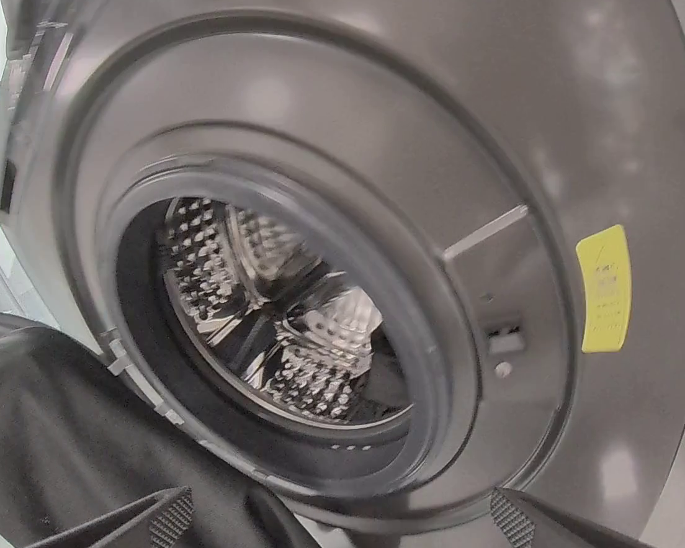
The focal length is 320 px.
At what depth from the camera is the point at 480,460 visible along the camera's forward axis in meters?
0.182

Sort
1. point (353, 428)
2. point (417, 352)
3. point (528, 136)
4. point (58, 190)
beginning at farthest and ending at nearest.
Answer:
point (353, 428), point (58, 190), point (417, 352), point (528, 136)

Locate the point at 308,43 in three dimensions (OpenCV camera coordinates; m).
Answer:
(-0.013, -0.093, 0.117)

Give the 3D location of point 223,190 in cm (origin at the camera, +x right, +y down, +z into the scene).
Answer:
(-6.0, -4.4, 16.0)

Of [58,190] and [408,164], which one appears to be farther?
[58,190]

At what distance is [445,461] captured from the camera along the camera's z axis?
19.4 centimetres

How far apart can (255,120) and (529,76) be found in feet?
0.374

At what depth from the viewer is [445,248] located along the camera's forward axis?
13.7 centimetres

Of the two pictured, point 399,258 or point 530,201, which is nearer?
point 530,201

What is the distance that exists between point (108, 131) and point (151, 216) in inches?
3.17

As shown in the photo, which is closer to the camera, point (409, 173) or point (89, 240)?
point (409, 173)

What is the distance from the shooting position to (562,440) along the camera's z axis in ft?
0.491

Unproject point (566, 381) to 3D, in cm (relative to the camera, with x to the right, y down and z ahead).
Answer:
(11.3, 5.0, 13.6)

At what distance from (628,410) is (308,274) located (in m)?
0.471

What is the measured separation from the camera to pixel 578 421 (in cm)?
14.1

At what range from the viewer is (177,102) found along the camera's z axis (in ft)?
0.505

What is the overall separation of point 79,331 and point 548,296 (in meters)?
0.473

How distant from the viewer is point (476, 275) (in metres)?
0.136

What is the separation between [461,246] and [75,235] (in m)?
0.326

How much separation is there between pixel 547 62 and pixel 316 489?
368mm

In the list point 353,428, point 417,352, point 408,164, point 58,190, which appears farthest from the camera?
point 353,428

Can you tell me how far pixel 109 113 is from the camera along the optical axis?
17.3 centimetres

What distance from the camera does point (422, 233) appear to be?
0.454ft
